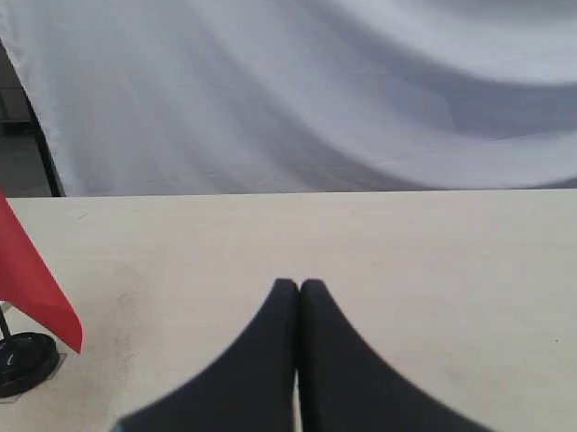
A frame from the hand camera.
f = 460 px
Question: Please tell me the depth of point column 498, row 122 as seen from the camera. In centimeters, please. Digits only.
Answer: 117.6

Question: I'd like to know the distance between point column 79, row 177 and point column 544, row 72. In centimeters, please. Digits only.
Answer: 133.0

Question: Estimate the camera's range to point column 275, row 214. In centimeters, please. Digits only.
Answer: 65.2

